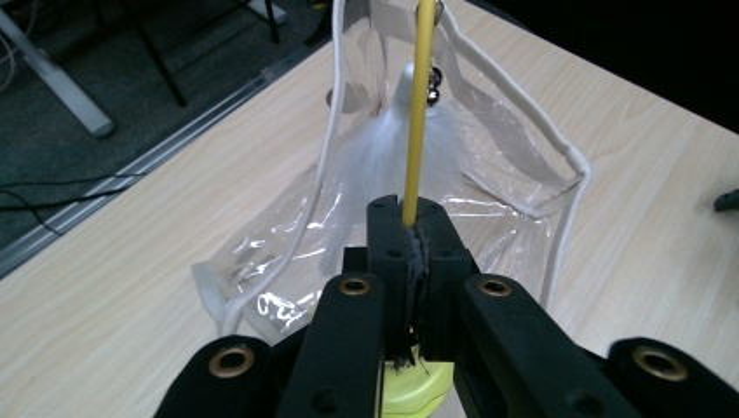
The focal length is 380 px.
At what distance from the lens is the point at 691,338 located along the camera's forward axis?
0.320 m

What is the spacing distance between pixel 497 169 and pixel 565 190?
0.180m

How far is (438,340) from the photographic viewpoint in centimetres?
8.5

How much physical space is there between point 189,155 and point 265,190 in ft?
0.326

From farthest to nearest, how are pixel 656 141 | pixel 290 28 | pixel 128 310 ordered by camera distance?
pixel 290 28 → pixel 656 141 → pixel 128 310

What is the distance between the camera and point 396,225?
0.102m

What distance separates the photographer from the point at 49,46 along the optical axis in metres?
1.418

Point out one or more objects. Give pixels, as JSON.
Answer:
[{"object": "thin yellow cord", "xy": [419, 112]}]

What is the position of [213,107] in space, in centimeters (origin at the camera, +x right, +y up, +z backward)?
(-53.0, 34.7, -128.0)

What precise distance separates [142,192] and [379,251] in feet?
1.255

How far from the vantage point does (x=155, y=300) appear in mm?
334

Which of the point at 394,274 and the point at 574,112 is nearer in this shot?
the point at 394,274

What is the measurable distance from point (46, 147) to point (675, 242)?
1.590 m

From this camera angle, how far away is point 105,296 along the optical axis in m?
0.336

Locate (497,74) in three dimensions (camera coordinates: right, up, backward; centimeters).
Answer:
(6.6, 7.0, -19.6)

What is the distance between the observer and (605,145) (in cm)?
41.6

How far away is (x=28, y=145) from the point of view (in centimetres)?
120.3

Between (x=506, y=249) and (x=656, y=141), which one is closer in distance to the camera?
(x=506, y=249)
